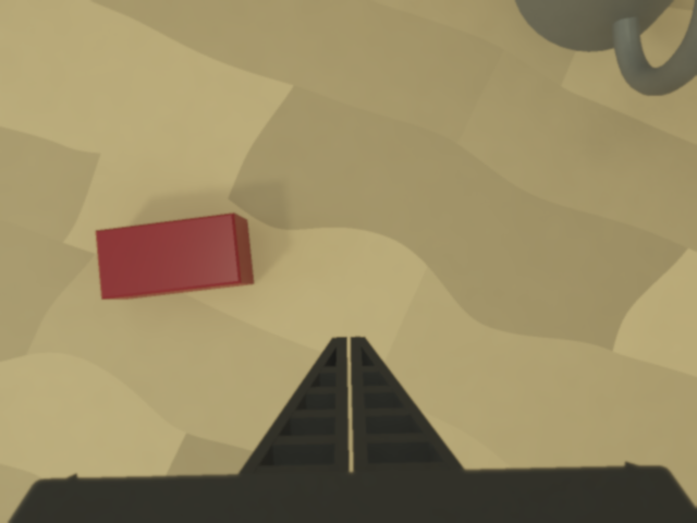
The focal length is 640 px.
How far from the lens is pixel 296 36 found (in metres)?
0.286

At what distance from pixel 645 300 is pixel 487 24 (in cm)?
13.6

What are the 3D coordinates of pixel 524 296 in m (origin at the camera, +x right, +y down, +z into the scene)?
(0.075, 0.015, 0.271)

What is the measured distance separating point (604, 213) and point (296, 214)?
13.2 cm

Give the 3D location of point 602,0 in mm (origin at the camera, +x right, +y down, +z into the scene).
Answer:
(92, -94, 231)

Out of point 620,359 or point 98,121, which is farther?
point 98,121

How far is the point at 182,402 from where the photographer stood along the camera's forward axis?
0.920 ft

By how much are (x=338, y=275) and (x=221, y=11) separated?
13.1 centimetres

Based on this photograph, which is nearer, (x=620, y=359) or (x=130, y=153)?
(x=620, y=359)

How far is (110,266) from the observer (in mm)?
260

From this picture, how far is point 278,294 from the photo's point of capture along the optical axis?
280 millimetres

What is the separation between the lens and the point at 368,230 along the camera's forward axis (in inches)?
10.95

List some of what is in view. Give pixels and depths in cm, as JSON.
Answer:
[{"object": "block", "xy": [174, 257], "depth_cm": 25.8}]

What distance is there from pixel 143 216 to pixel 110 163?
29mm

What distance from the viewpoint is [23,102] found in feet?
0.965

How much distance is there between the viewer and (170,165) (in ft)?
0.941

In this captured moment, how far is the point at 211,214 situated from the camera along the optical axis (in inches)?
11.19
